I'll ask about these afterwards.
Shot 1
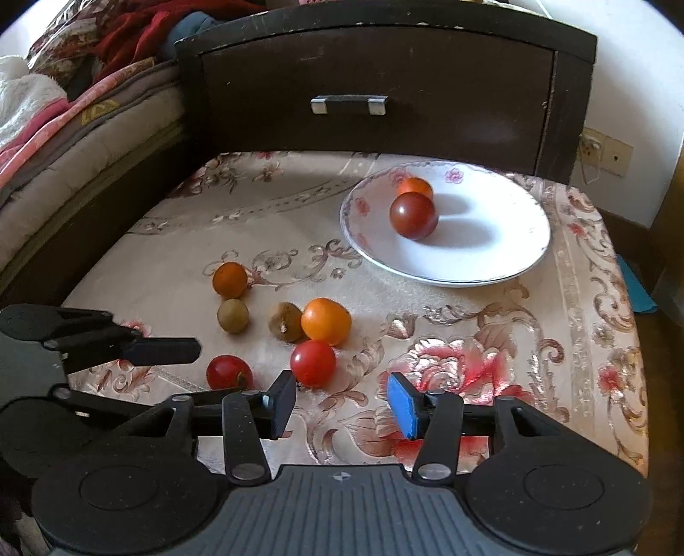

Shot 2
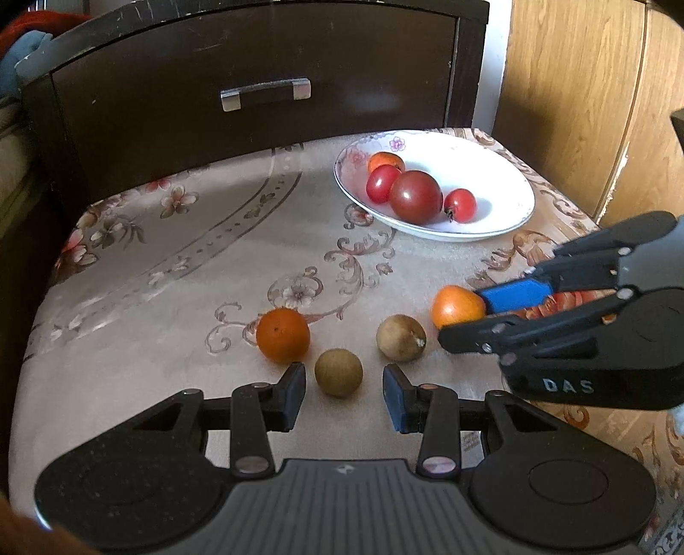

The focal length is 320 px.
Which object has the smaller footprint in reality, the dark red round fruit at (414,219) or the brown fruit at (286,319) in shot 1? brown fruit
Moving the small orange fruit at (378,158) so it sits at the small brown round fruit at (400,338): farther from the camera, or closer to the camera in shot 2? closer
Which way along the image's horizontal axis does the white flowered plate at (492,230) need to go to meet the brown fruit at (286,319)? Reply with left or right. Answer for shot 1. left
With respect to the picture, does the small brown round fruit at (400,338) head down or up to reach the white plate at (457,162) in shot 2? up
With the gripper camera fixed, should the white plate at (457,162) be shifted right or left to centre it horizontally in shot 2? left
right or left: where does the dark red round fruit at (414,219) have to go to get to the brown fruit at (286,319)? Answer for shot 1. left
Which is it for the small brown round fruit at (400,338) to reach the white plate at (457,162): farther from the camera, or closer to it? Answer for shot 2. farther
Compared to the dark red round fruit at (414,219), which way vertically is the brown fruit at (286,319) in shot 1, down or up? down
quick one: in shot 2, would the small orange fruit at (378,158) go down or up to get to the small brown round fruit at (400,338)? down
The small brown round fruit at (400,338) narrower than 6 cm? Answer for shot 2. Yes.
